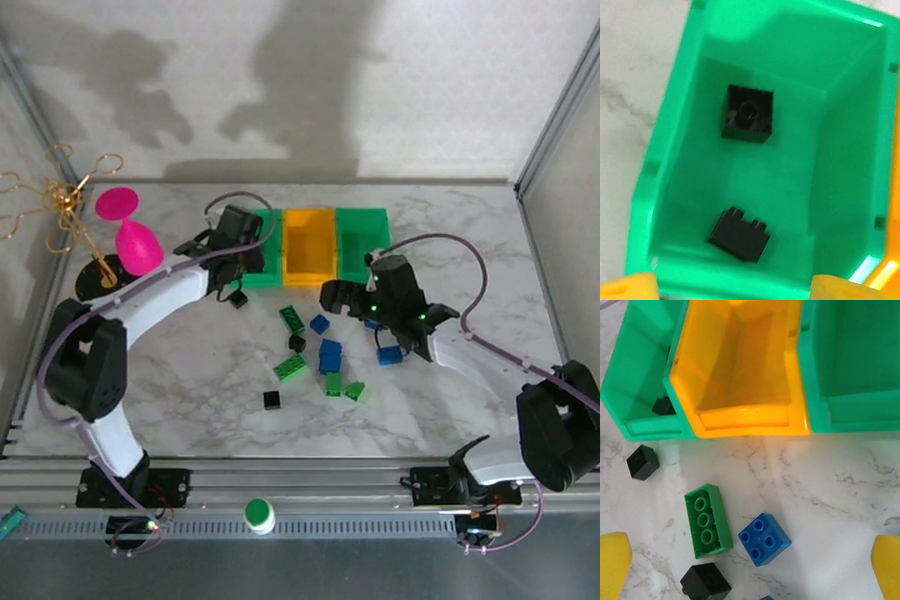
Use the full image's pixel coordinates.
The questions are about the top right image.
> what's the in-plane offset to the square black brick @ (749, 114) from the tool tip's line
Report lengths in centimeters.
right 0.8 centimeters / up 0.6 centimeters
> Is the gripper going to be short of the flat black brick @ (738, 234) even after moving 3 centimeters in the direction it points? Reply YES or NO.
YES
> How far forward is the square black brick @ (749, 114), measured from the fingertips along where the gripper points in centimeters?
15.2 centimeters
